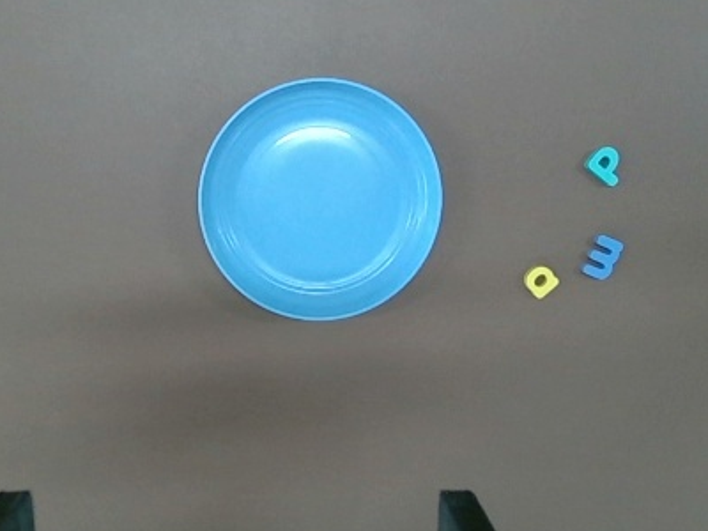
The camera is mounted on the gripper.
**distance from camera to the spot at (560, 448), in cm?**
Approximately 65.2 cm.

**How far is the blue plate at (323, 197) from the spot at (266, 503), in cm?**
That's roughly 28.4 cm.

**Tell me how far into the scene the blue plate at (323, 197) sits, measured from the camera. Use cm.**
Maybe 57.2 cm.

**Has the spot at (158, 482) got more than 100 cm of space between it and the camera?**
no

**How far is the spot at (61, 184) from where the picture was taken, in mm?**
Close to 548 mm.

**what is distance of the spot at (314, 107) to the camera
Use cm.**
Looks like 55.3 cm.

